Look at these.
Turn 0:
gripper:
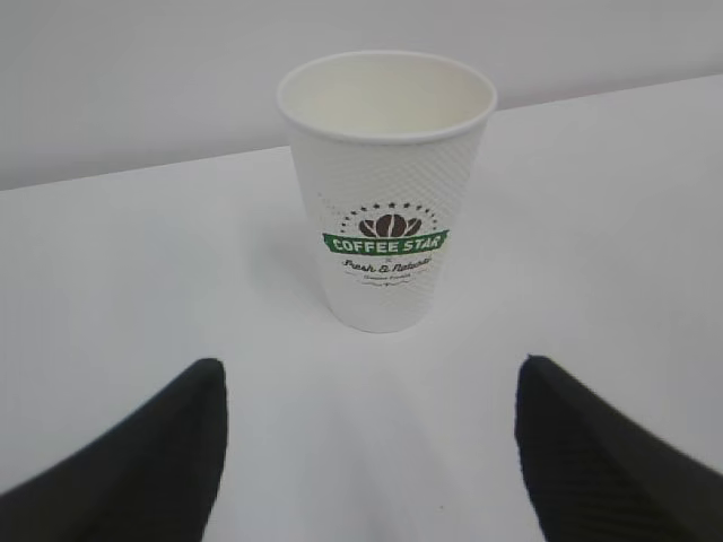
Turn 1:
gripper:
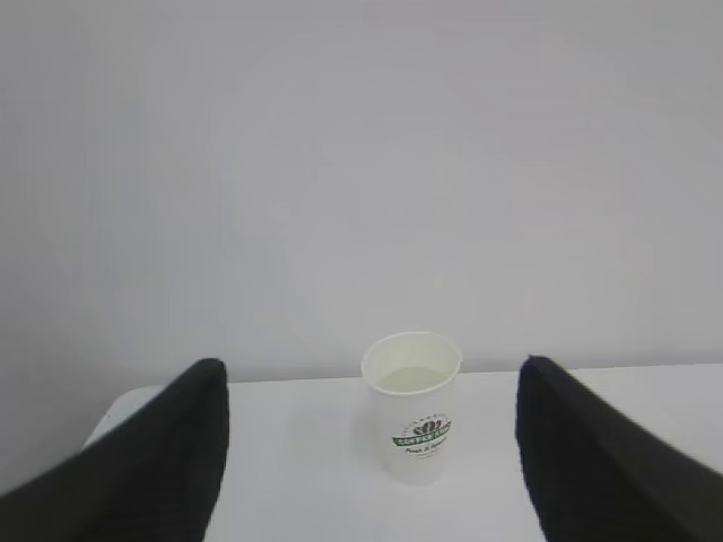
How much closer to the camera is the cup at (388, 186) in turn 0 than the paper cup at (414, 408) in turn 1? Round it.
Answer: 22cm
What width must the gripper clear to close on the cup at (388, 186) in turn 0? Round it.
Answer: 8cm
